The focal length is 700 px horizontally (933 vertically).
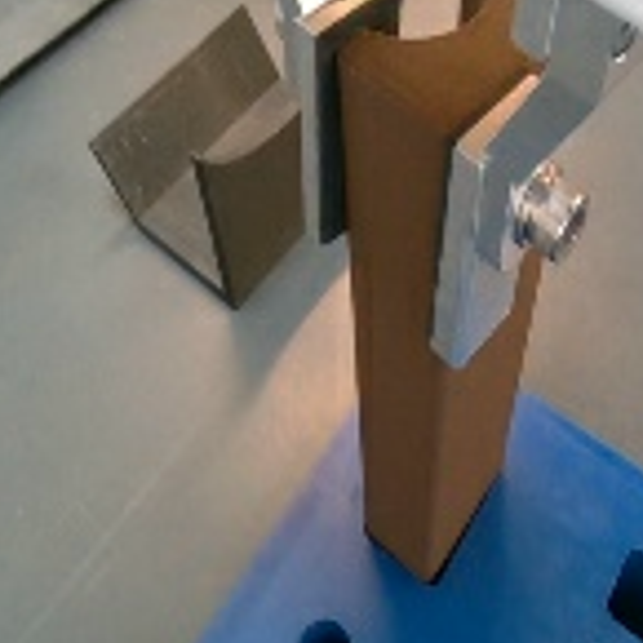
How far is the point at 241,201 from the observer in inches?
13.39

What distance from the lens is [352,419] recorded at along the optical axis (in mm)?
271

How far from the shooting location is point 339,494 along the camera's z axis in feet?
0.837

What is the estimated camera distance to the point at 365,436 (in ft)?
0.664

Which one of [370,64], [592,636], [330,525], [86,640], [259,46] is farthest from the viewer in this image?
[259,46]

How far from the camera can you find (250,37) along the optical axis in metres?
0.436

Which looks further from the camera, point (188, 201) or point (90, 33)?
point (90, 33)

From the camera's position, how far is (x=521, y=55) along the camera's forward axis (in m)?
0.134

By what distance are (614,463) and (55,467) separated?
0.251m

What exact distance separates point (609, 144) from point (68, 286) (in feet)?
1.023

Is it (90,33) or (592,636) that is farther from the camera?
(90,33)

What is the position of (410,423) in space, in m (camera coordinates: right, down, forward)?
(0.024, 0.020, 0.182)

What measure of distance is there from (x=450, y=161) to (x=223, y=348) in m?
0.243

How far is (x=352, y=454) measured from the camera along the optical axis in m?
0.263

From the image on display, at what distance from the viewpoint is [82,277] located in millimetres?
395

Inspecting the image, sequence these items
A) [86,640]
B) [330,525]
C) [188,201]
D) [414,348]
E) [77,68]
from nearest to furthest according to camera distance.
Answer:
1. [414,348]
2. [330,525]
3. [86,640]
4. [188,201]
5. [77,68]

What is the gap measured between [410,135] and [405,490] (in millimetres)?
96

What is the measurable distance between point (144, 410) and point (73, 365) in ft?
0.156

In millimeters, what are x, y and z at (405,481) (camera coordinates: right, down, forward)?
(25, 35, 200)

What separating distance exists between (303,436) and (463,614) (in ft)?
0.391

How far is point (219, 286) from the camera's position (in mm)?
369

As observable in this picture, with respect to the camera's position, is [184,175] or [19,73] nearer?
[184,175]

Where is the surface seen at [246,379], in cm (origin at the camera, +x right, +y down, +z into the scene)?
(-3.7, 2.2, 34.7)
